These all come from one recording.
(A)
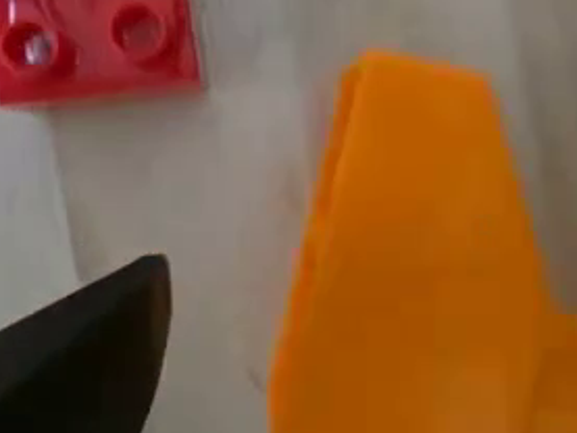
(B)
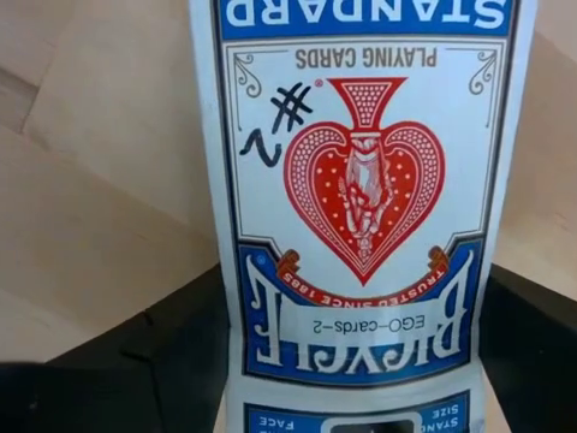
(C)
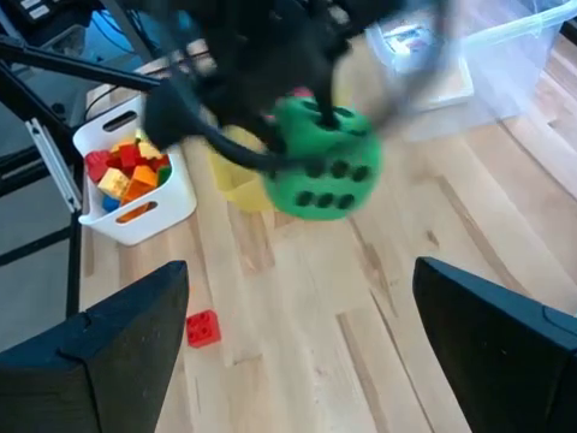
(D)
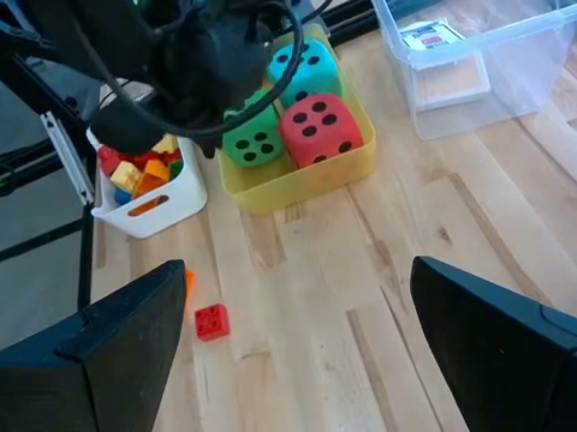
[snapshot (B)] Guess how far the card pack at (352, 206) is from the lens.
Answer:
Approx. 7.4 cm.
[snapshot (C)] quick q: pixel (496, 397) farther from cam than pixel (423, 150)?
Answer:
No.
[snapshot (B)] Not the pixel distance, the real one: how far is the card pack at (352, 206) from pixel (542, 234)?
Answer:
Approx. 6.2 cm.
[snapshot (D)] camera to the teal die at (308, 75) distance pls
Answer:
Approx. 50.0 cm.
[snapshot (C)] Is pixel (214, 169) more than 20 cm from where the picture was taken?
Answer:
Yes.
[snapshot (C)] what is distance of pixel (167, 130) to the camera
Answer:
Approx. 25.1 cm.
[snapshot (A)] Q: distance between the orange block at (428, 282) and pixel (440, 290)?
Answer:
Approx. 0.2 cm.
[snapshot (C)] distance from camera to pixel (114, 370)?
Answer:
Approx. 6.5 cm.
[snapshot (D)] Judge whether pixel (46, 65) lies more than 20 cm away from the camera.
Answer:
Yes.
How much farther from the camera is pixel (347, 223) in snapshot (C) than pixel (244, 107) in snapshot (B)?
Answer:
39.5 cm.
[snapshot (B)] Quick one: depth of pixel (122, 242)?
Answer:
Approx. 10.3 cm.
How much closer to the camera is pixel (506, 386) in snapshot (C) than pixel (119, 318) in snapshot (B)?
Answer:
3.6 cm.
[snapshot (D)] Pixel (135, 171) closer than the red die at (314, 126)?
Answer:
No.
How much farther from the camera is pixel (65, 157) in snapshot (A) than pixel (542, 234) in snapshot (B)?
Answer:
2.4 cm.
